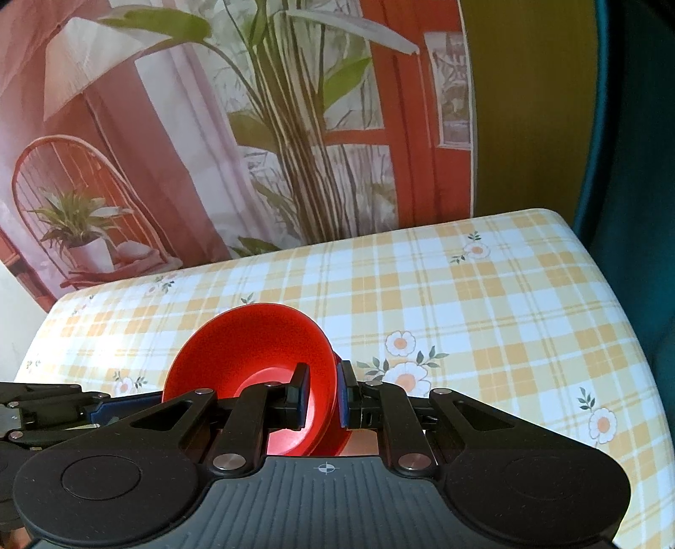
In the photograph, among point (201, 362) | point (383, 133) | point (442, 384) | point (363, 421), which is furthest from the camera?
point (383, 133)

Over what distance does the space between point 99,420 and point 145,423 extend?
0.794ft

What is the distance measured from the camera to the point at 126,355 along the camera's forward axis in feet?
1.136

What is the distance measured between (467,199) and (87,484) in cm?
45.1

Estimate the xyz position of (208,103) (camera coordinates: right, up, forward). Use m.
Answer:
(-0.146, 0.238, 0.323)

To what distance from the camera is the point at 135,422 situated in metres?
0.066

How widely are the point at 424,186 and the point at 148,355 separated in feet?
1.329

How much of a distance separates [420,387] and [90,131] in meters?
0.551

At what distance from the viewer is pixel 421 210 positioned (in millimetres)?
403

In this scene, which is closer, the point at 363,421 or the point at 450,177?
the point at 363,421

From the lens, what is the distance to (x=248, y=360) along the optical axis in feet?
0.640

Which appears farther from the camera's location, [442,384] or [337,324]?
[337,324]

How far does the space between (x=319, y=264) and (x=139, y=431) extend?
0.320 meters

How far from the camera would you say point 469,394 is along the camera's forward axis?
220 millimetres

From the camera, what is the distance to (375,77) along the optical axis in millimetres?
289

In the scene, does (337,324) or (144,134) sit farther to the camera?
(144,134)

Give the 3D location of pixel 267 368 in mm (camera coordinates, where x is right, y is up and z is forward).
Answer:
(-37, -46, 197)

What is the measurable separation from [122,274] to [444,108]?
65.2 centimetres

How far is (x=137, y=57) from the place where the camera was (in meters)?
0.262

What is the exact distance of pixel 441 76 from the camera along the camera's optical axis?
27.5 centimetres

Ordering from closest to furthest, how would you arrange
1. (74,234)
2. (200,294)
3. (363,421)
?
(363,421)
(200,294)
(74,234)

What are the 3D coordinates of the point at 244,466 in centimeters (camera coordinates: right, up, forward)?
(-1.6, -3.4, 5.5)

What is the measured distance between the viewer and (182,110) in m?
0.329
